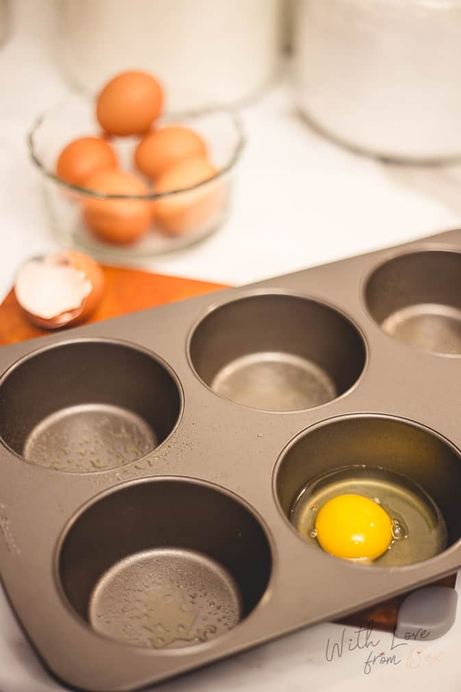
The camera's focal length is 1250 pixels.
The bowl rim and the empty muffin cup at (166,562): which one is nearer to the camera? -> The empty muffin cup.
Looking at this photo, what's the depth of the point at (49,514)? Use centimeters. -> Approx. 59.5 cm.
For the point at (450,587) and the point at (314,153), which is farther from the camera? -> The point at (314,153).
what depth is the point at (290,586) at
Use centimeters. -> Approx. 57.1 cm.
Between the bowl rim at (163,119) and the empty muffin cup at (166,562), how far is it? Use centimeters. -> Approx. 33.6 cm.
